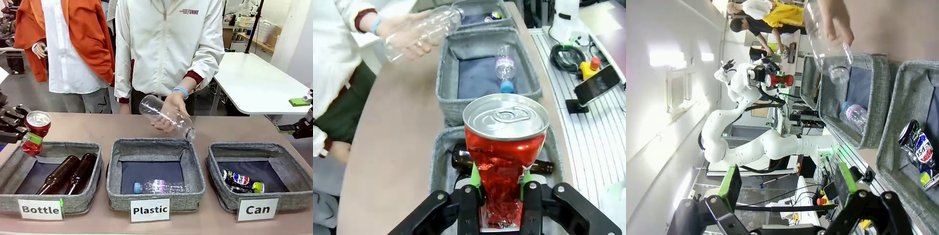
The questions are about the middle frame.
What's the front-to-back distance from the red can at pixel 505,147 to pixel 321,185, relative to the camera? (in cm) Estimated 122.7 centimeters.
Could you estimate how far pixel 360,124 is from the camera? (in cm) Maybe 51.1 centimeters.
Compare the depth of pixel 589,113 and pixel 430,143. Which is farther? Pixel 589,113 is further away.
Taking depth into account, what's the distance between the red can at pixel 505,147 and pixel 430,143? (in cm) Just about 35.3 centimeters.
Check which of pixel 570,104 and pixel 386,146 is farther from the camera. Pixel 570,104 is deeper.
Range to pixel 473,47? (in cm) Its depth is about 54.1 centimeters.
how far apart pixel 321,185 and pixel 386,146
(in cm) My estimate is 172.8 centimeters.
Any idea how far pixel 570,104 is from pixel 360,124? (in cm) Close to 71.6 centimeters.
